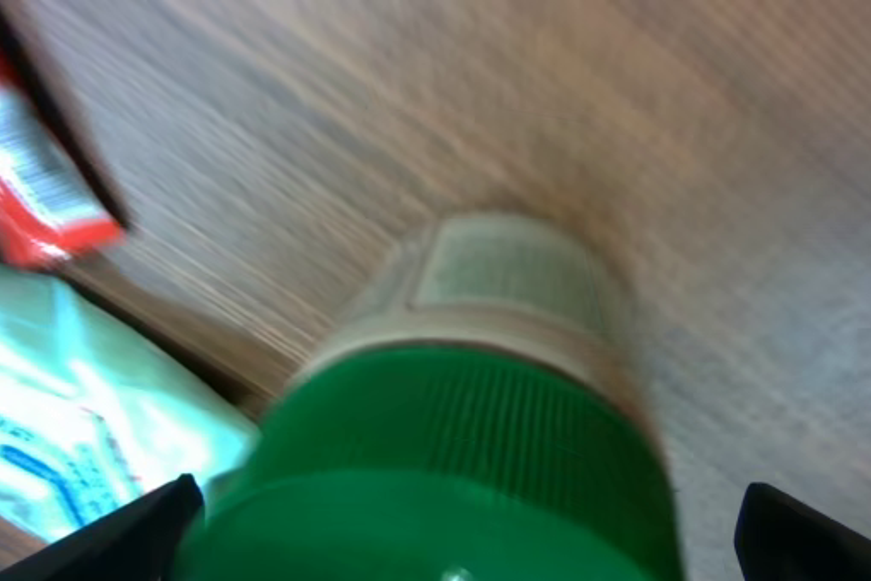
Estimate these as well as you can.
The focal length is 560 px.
Up-down offset from the TCP line to the red wrapper at [14, 170], per the wrist camera?
=> Target offset 4.6 cm up.
quick check: the red wrapper at [14, 170] left or right of the tool tip
=> Left!
The red wrapper at [14, 170] — depth?
=> Its depth is about 13.0 cm.
